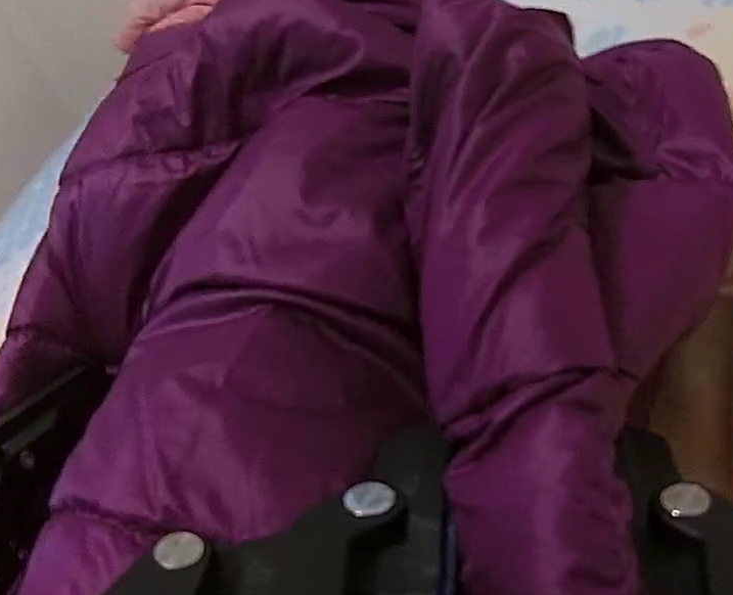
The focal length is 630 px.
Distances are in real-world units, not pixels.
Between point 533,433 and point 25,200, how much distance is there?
1.203 m

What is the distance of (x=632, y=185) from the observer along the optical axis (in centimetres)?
11.5

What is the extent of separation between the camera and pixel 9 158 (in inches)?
79.69

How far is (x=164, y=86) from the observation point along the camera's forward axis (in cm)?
16.4

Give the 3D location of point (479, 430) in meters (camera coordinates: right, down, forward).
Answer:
(0.016, 0.020, 0.089)

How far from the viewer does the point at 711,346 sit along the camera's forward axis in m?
0.148

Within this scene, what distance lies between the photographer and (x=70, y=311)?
175mm

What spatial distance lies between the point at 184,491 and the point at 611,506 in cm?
7.2

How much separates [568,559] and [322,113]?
10.7 cm

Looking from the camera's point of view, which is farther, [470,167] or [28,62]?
[28,62]

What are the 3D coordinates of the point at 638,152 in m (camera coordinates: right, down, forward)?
(0.056, -0.030, 0.118)

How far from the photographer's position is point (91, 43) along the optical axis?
82.53 inches

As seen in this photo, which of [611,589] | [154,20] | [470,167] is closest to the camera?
[611,589]

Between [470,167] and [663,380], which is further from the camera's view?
[663,380]

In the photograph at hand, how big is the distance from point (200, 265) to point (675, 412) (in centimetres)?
11.8

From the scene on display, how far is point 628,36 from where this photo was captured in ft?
0.957

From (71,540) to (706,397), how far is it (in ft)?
0.487

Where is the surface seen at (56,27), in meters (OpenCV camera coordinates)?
(-1.273, -0.975, 2.081)

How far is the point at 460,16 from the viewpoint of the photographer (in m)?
0.111

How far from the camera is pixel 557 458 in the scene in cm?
7.8

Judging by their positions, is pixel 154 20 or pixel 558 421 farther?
pixel 154 20

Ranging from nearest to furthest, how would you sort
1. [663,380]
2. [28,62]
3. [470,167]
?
[470,167] → [663,380] → [28,62]

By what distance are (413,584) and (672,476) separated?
0.040m
